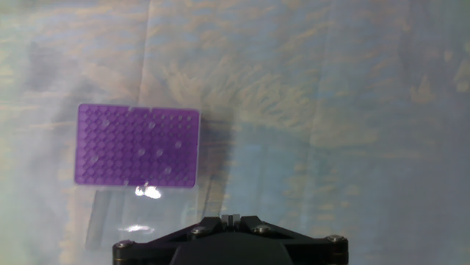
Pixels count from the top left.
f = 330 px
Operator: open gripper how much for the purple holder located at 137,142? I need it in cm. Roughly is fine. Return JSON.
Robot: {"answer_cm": 8}
